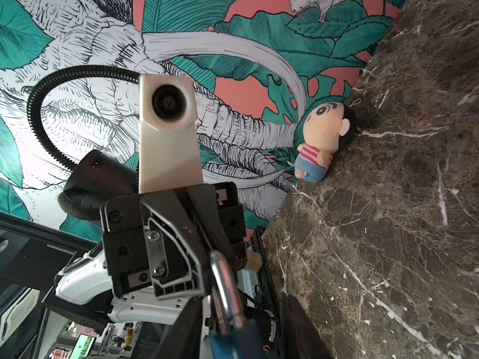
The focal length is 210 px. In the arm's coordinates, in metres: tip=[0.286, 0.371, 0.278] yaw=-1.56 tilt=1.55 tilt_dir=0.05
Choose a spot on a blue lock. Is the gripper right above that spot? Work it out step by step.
Blue lock: at (236, 346)
Going straight down, the gripper lands: right of the picture
Gap right in the picture ~ 0.014 m (measured parallel to the ground, though from here the point appears left of the landing spot)
Gap up in the picture ~ -0.022 m
Picture right, in the arm's axes = (cos(yaw), sin(yaw)) = (cos(-1.56), sin(-1.56)) = (0.011, -1.000)
Picture up, in the arm's axes = (-sin(yaw), cos(yaw)) = (1.000, 0.011)
Move = gap right * picture right + gap up * picture up = 0.014 * (0.011, -1.000) + (-0.022) * (1.000, 0.011) = (-0.022, -0.014) m
Target = tip + move = (0.286, 0.371) + (-0.022, -0.014) = (0.264, 0.357) m
Distance to move = sqrt((-0.022)**2 + (-0.014)**2) = 0.026 m
Lined up (within 0.02 m)? 0.026 >= 0.02, so no
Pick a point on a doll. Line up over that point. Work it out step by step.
Doll: at (322, 141)
Going straight down, the gripper lands: right of the picture
Gap right in the picture ~ 0.038 m (measured parallel to the ground, though from here the point appears left of the landing spot)
Gap up in the picture ~ 0.388 m
Picture right, in the arm's axes = (cos(yaw), sin(yaw)) = (cos(-1.56), sin(-1.56)) = (0.011, -1.000)
Picture up, in the arm's axes = (-sin(yaw), cos(yaw)) = (1.000, 0.011)
Move = gap right * picture right + gap up * picture up = 0.038 * (0.011, -1.000) + 0.388 * (1.000, 0.011) = (0.388, -0.034) m
Target = tip + move = (0.286, 0.371) + (0.388, -0.034) = (0.674, 0.337) m
Distance to move = sqrt(0.388**2 + (-0.034)**2) = 0.389 m
Lined up before moving (within 0.02 m)? 0.389 >= 0.02, so no
